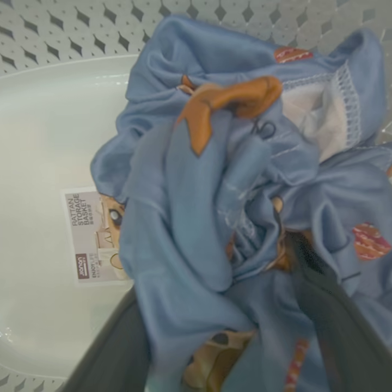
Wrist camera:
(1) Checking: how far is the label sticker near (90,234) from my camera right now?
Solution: 16.6 centimetres
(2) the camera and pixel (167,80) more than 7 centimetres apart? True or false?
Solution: true
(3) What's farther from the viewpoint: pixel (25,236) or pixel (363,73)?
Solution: pixel (25,236)
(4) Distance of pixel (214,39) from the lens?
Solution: 12.5 centimetres
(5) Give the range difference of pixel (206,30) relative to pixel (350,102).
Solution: 2.5 centimetres
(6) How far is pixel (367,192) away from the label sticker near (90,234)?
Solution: 14.9 centimetres
